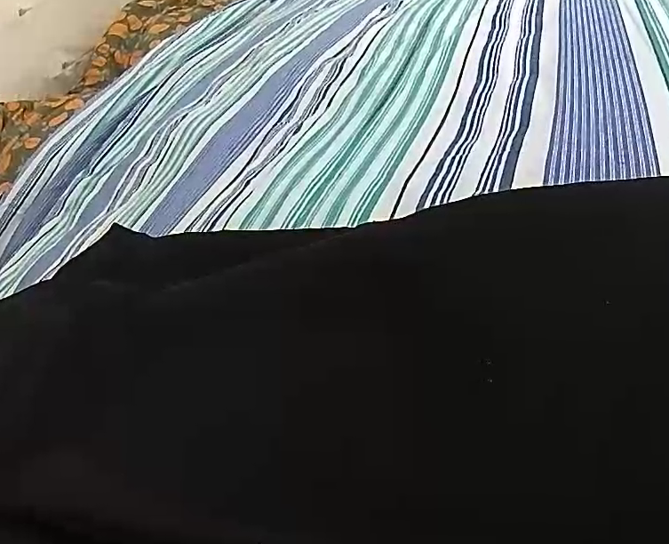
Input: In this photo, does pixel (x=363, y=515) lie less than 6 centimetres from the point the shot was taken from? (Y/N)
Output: N
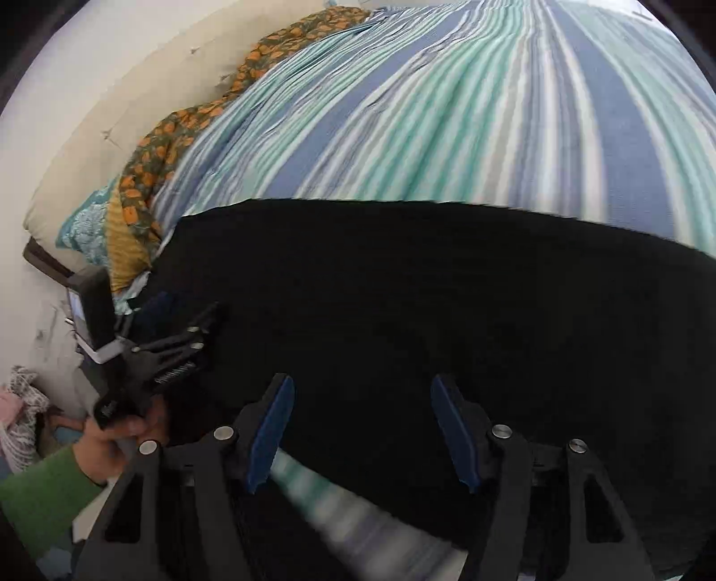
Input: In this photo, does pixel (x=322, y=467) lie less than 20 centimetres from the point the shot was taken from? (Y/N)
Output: Y
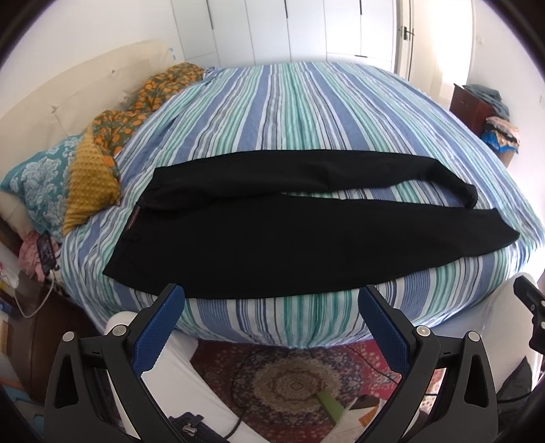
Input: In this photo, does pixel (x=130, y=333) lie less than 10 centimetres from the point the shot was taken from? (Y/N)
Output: Y
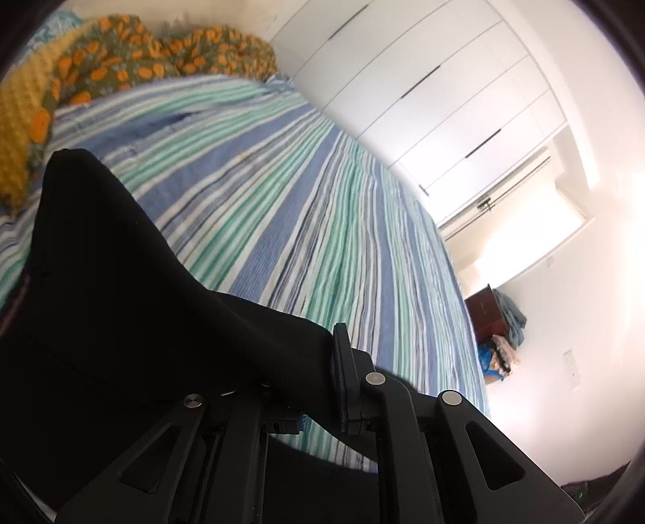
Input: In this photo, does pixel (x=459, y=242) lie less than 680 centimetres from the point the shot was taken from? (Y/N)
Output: Y
